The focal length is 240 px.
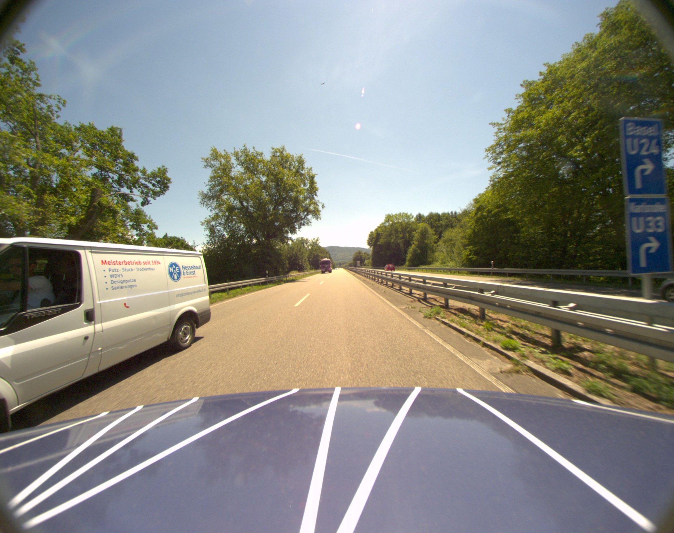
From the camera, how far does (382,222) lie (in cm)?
7362

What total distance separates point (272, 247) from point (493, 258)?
26.5m

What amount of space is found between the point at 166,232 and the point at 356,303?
187 feet

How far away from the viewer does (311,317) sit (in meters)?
7.69

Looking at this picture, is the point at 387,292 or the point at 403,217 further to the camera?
the point at 403,217

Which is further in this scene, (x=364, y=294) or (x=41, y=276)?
(x=364, y=294)

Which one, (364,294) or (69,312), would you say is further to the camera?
(364,294)

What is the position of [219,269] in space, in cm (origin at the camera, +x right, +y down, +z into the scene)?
(-1235, 6, 2449)

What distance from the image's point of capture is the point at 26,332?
2.26 m

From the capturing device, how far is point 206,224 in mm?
31302

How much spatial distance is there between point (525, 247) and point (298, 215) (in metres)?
23.6

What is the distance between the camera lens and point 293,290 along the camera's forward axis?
54.5 ft

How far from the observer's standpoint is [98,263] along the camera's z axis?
3.08m

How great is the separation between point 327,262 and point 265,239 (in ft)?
107

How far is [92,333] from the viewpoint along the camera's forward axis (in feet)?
9.52

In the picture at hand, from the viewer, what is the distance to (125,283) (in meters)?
3.40

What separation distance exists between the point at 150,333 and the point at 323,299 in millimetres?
8477

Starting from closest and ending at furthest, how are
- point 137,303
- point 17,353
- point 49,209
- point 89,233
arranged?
point 17,353, point 137,303, point 49,209, point 89,233

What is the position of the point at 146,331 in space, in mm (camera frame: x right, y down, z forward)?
(-2985, 973, 3690)

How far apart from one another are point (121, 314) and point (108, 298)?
0.29 meters

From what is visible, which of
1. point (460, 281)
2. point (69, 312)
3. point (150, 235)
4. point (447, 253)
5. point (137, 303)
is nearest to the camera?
point (69, 312)

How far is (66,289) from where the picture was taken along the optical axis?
123 inches

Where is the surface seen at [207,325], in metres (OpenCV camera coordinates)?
(-3.00, 1.28, 5.42)
